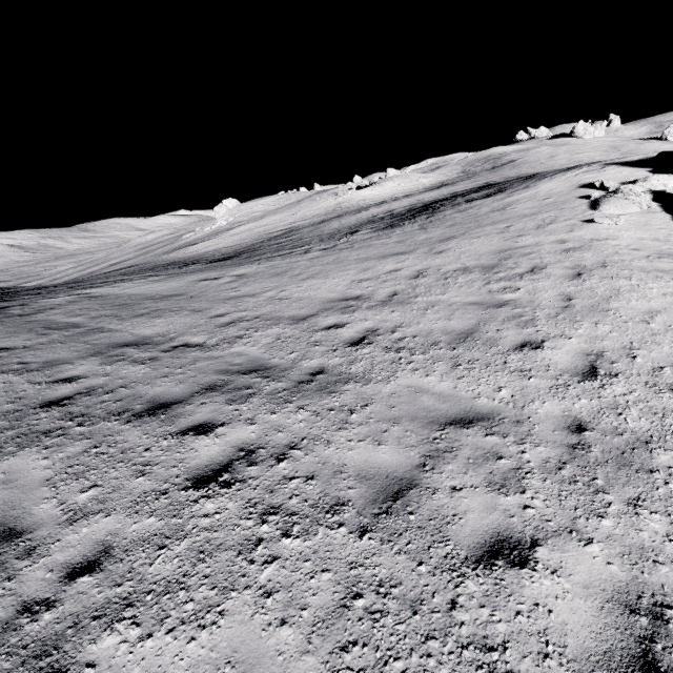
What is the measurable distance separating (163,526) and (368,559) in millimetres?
2193

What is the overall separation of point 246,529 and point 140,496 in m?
1.45

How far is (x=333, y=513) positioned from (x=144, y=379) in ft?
16.8

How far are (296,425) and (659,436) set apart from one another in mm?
4715

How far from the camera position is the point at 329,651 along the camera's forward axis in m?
2.52

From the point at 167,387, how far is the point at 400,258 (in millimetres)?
9007

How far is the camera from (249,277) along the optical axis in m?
14.7

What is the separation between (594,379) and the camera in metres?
5.23

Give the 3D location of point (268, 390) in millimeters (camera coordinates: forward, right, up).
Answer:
(5977, -1205, -962)

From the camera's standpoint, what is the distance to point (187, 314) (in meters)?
10.7

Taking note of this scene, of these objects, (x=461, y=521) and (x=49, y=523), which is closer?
(x=461, y=521)

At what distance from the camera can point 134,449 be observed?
15.5 feet

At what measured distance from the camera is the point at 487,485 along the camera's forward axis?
148 inches

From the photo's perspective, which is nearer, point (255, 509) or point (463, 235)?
point (255, 509)

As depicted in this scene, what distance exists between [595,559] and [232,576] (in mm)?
3239

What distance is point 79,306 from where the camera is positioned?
14062 mm

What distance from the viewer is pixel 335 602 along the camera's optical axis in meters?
2.82

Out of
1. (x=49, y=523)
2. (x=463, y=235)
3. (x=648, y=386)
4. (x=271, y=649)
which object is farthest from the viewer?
(x=463, y=235)

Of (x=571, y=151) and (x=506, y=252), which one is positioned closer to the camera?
(x=506, y=252)

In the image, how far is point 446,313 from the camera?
795 centimetres

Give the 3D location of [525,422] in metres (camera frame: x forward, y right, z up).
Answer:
(4.68, 2.63, -1.19)

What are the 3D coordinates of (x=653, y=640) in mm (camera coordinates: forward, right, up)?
(2443, 2302, -2210)

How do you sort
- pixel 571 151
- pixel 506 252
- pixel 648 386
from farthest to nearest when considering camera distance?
1. pixel 571 151
2. pixel 506 252
3. pixel 648 386
